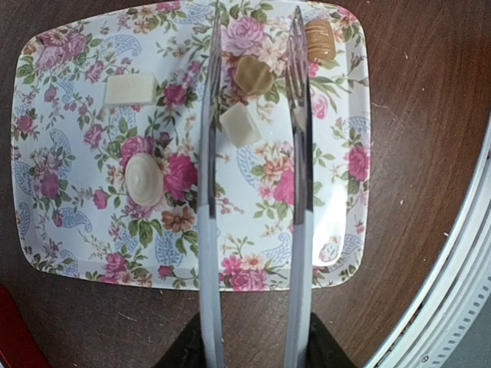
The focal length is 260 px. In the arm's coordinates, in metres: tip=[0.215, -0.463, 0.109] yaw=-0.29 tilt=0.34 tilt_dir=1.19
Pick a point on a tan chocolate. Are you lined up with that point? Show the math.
Tan chocolate: at (253, 74)
Where the gripper would land: (251, 251)
Gap right in the picture ≈ 0.001 m
Gap up in the picture ≈ 0.122 m
Picture right, in the arm's axes = (cos(yaw), sin(yaw)) = (cos(-0.29), sin(-0.29)) = (0.958, -0.286)
Picture up, in the arm's axes = (-sin(yaw), cos(yaw)) = (0.286, 0.958)
Move = gap right · picture right + gap up · picture up = 0.001 · (0.958, -0.286) + 0.122 · (0.286, 0.958) = (0.036, 0.117) m
Target = tip + move = (0.215, -0.463) + (0.036, 0.117) = (0.251, -0.346) m
Length of the move = √(0.036² + 0.117²) = 0.122 m
Lined up (within 0.02 m)? 0.122 ≥ 0.02, so no
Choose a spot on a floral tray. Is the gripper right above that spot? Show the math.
Floral tray: at (61, 199)
Where the gripper would land: (251, 251)
Gap right in the picture ≈ -0.161 m
Gap up in the picture ≈ 0.039 m
Picture right, in the arm's axes = (cos(yaw), sin(yaw)) = (cos(-0.29), sin(-0.29)) = (0.958, -0.286)
Picture up, in the arm's axes = (-sin(yaw), cos(yaw)) = (0.286, 0.958)
Move = gap right · picture right + gap up · picture up = -0.161 · (0.958, -0.286) + 0.039 · (0.286, 0.958) = (-0.143, 0.083) m
Target = tip + move = (0.215, -0.463) + (-0.143, 0.083) = (0.072, -0.380) m
Length of the move = √((-0.143)² + 0.083²) = 0.165 m
Lined up (within 0.02 m)? 0.165 ≥ 0.02, so no
